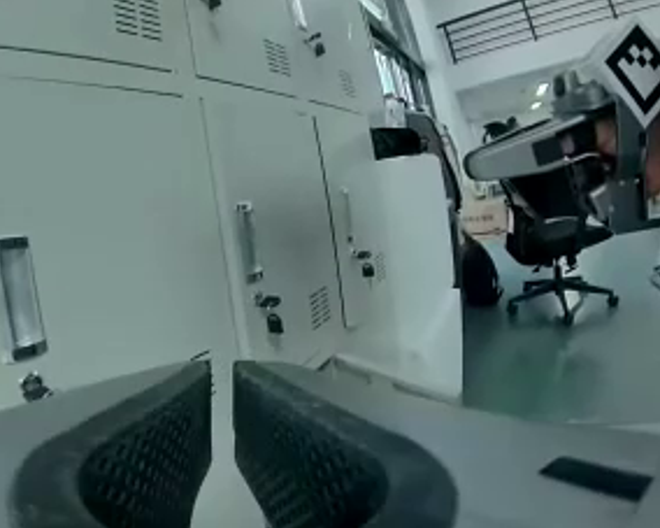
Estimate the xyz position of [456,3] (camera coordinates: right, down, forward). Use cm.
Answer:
(257.6, -444.4, 541.1)

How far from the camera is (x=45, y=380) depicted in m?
0.247

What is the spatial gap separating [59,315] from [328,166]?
56.7cm

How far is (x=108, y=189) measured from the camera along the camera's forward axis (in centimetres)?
29.8

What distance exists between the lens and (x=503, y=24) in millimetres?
5326

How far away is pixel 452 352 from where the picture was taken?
4.361ft

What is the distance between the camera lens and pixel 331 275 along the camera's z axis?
0.698 m

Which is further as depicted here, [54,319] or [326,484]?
[54,319]

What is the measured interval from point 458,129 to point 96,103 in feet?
21.117

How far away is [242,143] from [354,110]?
1.524 feet

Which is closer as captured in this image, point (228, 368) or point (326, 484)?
point (326, 484)

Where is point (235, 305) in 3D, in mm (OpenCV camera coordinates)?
(-122, 59, 463)

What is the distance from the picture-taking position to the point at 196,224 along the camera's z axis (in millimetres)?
405

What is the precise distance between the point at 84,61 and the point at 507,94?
23.846 ft

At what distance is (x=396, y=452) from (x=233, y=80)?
1.711ft

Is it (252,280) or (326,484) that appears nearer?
(326,484)

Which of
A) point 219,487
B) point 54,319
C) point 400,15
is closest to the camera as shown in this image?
point 54,319

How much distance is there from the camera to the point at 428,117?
2543mm

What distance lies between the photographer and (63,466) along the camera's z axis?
0.051 metres

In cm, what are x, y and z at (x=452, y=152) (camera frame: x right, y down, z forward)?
(102.0, -86.4, 283.8)

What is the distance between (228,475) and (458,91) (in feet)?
22.549

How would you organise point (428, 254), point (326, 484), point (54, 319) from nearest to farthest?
1. point (326, 484)
2. point (54, 319)
3. point (428, 254)

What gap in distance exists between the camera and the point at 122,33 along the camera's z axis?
11.68 inches
